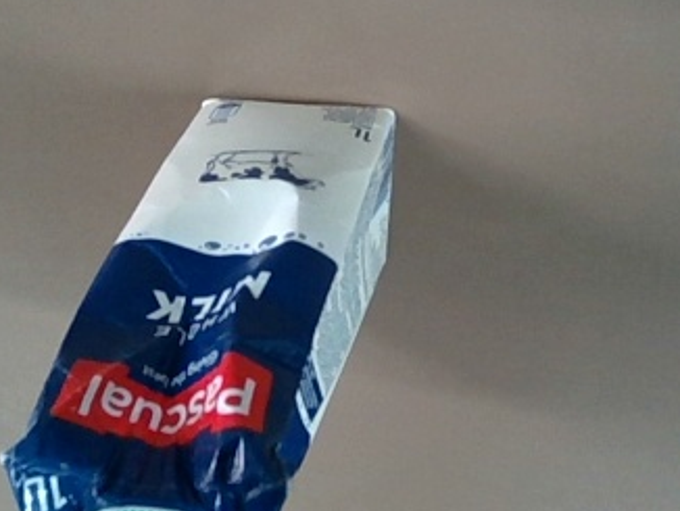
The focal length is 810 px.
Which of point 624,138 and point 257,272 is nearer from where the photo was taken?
point 257,272

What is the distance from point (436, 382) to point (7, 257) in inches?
8.09

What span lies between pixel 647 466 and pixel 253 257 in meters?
0.254

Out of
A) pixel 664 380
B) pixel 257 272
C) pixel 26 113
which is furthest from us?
pixel 664 380

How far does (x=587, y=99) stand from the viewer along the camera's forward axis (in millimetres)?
288

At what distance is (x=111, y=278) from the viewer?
0.210 metres

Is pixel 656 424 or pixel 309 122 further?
pixel 656 424

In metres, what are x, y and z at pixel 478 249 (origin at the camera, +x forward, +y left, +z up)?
(0.327, -0.056, 0.003)

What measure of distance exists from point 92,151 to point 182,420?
18.3 cm

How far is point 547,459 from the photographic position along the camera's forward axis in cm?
38.5

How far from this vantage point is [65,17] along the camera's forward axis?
29.9 centimetres

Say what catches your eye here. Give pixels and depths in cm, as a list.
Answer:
- carton (207, 382): 17.7 cm

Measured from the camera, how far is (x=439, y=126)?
301 mm

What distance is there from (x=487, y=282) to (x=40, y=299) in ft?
0.680

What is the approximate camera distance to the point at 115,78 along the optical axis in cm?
31.0

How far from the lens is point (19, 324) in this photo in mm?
389

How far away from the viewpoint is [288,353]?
0.184m

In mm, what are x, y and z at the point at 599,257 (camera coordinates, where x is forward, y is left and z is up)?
(322, -102, -1)
